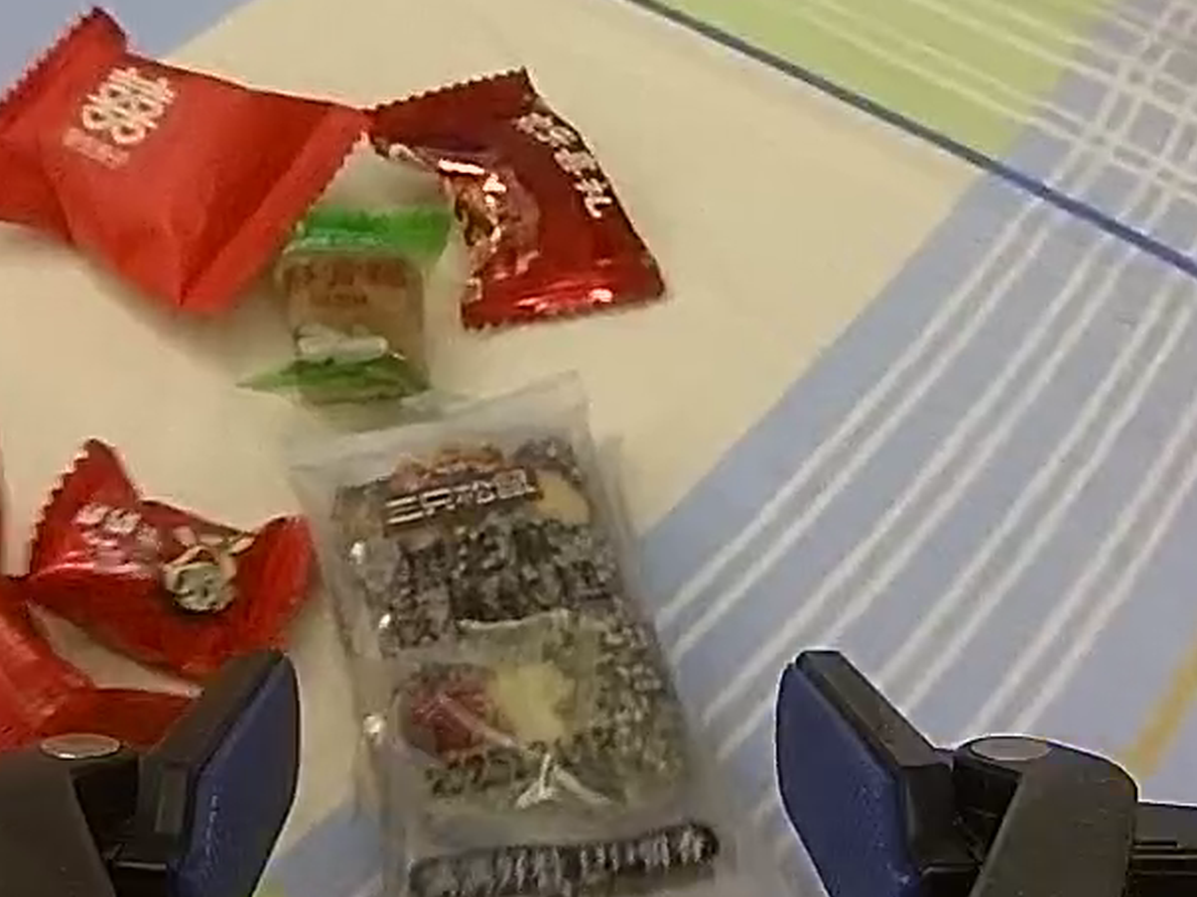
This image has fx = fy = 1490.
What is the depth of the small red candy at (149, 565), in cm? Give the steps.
Actual size ≈ 3.8 cm
Endpoints: (39, 522), (294, 623)
Apparent size = √((294 - 39)² + (623 - 522)²) = 274 px
Distance = focal length · actual size / apparent size = 1490 · 3.8 / 274 = 20.7 cm
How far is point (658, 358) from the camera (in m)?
0.235
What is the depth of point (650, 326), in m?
0.240
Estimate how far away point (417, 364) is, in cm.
22.6
